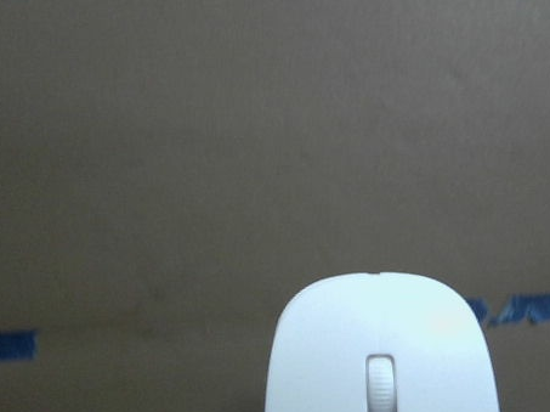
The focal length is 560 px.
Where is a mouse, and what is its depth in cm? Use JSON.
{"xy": [383, 394], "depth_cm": 12.4}
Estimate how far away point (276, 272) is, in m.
0.21
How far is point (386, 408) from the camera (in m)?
0.12
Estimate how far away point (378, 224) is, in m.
0.21
